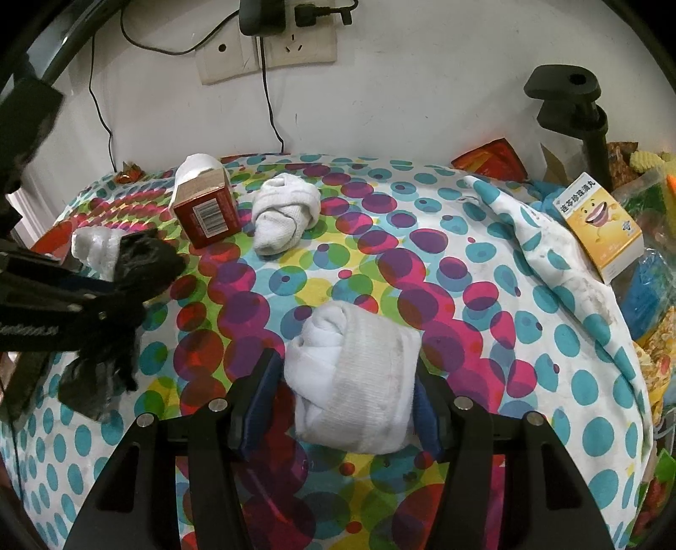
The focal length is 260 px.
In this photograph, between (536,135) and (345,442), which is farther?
(536,135)

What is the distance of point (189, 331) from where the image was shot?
0.459 feet

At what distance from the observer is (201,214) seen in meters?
0.17

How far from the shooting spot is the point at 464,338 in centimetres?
12.6

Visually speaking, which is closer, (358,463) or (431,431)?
(431,431)

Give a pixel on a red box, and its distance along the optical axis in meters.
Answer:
[207,212], 0.170 meters

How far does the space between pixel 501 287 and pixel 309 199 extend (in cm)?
13.8

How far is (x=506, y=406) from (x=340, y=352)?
0.310 ft

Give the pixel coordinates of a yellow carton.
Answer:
(600, 229)

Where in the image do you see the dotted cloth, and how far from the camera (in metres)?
[465, 296], 0.144 metres

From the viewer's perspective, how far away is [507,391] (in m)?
0.10

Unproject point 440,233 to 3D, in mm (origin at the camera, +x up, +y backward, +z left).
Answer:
(40, -181, -77)

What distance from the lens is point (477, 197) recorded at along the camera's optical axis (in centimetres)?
21.1

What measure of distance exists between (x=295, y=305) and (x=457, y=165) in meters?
0.24

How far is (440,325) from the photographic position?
5.25 inches

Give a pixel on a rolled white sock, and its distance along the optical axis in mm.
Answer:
[355, 381], 79 mm

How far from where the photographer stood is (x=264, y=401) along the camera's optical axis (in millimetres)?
86

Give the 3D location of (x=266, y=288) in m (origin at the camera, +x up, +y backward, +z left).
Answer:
(-0.001, -0.158, 0.044)

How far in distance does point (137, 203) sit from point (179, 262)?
8.73 inches

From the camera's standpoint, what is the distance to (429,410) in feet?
0.24

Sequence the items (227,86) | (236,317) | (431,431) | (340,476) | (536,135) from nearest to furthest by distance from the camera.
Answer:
1. (431,431)
2. (340,476)
3. (236,317)
4. (536,135)
5. (227,86)
